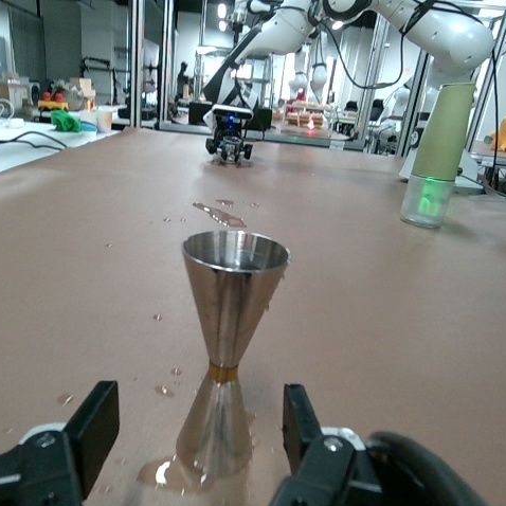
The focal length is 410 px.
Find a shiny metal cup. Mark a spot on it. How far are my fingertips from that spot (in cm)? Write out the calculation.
Where the fingertips would meet: at (199, 413), depth ≈ 16.4 cm
Shiny metal cup: at (209, 439), depth ≈ 21.6 cm
Forward = object depth - fingertip depth = 21.6 - 16.4 = 5.2 cm
Right of the fingertips ≈ 0.2 cm
Down from the fingertips ≈ 3.4 cm
Straight-line distance = sqrt(forward^2 + right^2 + down^2) = sqrt(5.2^2 + 0.2^2 + 3.4^2) = 6.2 cm
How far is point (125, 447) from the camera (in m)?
0.219
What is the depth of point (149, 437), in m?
0.227
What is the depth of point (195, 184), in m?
0.846
